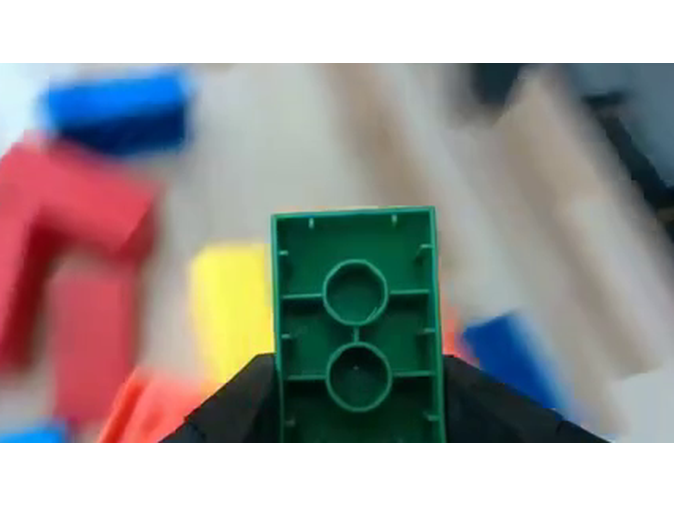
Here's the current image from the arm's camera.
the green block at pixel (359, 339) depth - 3.7 inches
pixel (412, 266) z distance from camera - 3.8 inches
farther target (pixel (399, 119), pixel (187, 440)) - Pixel (399, 119)
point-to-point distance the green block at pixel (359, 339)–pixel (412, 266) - 0.7 inches
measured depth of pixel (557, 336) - 10.6 inches
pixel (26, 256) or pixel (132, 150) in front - Pixel (26, 256)
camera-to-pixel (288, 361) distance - 3.7 inches
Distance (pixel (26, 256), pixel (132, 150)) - 3.3 inches
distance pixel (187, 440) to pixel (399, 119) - 10.9 inches
